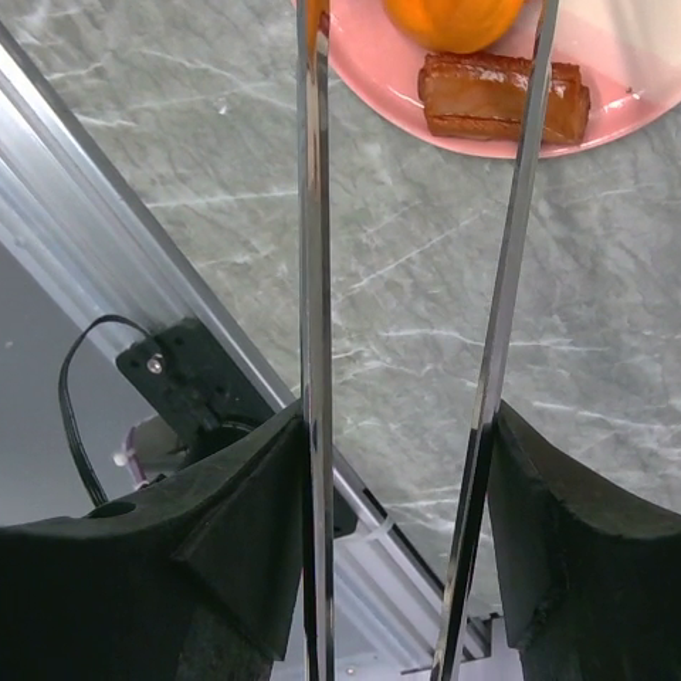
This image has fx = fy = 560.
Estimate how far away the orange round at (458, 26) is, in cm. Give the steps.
Actual span ~ 4.5 cm
Opposite edges: (397, 26), (510, 26)
Apparent span = 510 - 397 = 113 px
Depth = focal length * actual span / apparent span = 560 * 4.5 / 113 = 22.3 cm
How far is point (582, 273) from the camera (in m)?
0.300
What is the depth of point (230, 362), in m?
0.356
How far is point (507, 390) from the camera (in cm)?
34.6
